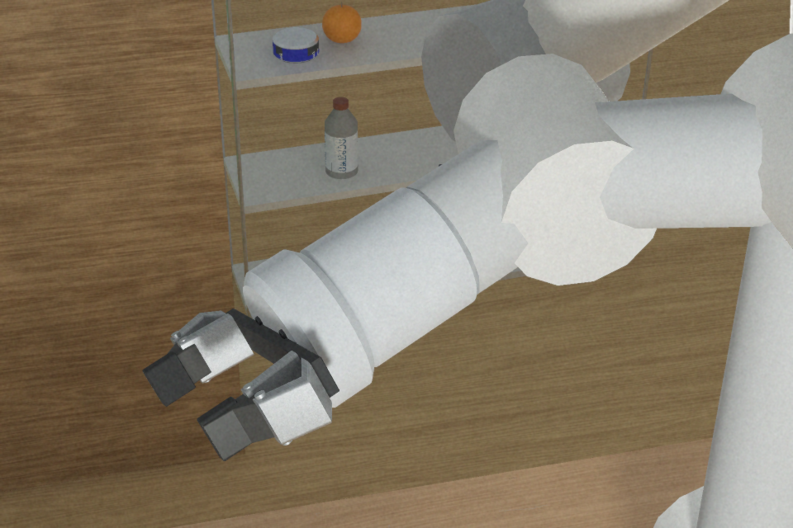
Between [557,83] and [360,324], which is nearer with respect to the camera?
[360,324]

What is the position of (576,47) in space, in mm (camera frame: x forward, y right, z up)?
(740, 100, 120)

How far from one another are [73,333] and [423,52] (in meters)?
1.48

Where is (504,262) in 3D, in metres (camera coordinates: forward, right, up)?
(0.611, 0.049, 0.001)

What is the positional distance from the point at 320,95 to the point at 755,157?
9.719ft

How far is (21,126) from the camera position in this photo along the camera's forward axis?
1921 mm

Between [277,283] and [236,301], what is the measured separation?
220.7 cm

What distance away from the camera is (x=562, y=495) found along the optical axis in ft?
3.48

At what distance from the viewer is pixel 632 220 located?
2.006 ft

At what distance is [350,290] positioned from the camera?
0.58 meters

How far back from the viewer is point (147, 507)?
2.29 m

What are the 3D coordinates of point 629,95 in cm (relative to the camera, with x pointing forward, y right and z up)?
(350.2, 61.3, 44.4)

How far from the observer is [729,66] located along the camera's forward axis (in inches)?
143.37

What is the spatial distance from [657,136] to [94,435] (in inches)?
72.64

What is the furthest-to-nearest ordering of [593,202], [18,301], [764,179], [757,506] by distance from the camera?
[18,301] → [757,506] → [593,202] → [764,179]

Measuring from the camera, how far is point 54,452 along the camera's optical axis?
2.29 meters

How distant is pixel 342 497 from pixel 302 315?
1.79 m

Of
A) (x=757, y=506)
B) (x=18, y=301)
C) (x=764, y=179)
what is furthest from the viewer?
(x=18, y=301)

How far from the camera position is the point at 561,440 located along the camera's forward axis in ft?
8.00

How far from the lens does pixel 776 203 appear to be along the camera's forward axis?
55.8cm

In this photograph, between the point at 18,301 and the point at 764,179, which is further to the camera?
the point at 18,301

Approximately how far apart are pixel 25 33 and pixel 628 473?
3.750ft

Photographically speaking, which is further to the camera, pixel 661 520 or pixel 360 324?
pixel 661 520
